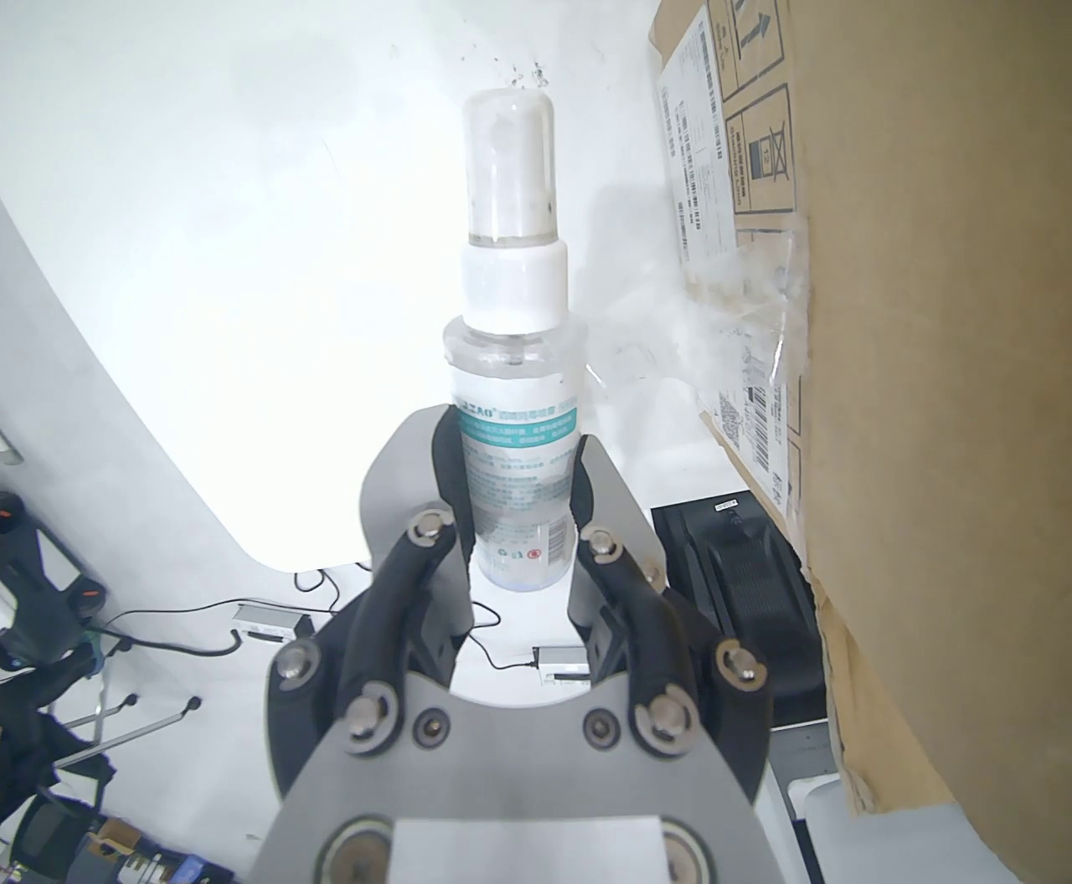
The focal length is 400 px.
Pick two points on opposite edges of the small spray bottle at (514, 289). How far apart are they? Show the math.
Physical size ≈ 13.9 cm
Edges: (514, 89), (514, 589)
Size in pixels = 589 - 89 = 500 px
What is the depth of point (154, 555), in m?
1.342
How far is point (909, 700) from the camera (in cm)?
10.1
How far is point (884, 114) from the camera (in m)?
0.069
